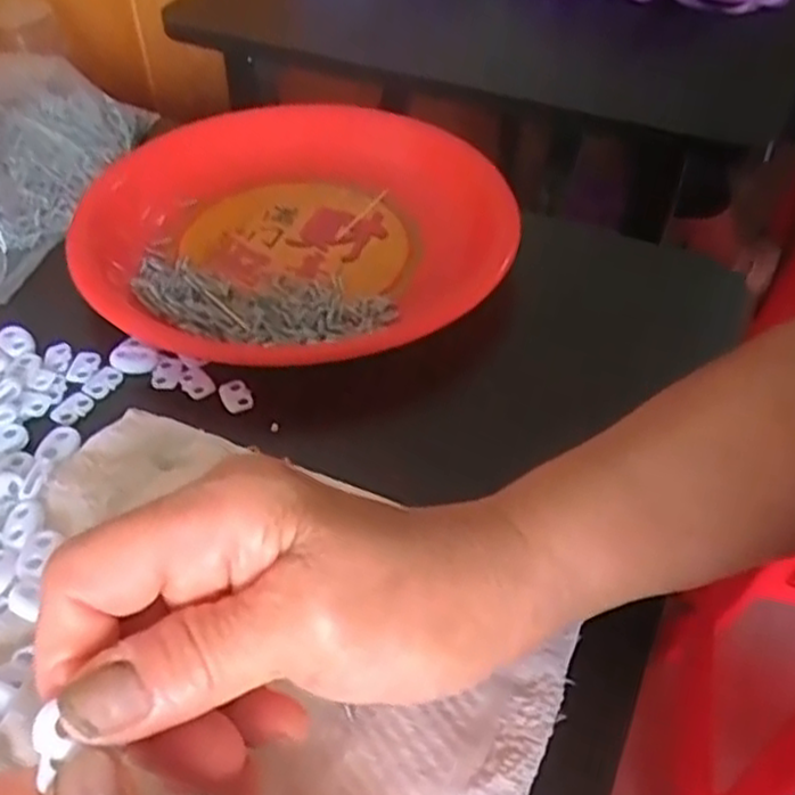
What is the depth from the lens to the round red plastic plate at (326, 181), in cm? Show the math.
Edge pixels: (66, 235), (521, 235)
True size across the line of sight ≈ 24.1 cm
Size in the image = 521 - 66 = 455 px
Focal length ≈ 830 px
Depth = focal length * true size / size in the image = 830 * 24.1 / 455 = 44.0 cm
